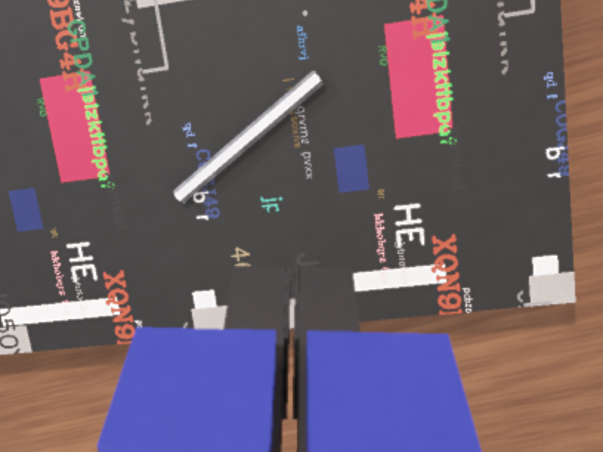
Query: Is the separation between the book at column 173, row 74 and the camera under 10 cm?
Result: no
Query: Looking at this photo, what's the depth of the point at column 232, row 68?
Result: 18.2 cm
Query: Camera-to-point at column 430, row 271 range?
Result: 18.7 cm
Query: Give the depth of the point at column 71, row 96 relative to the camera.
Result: 18.8 cm
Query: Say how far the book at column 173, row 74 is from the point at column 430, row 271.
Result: 9.1 cm
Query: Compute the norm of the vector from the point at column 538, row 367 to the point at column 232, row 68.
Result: 13.0 cm
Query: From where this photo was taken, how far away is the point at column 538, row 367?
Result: 20.6 cm
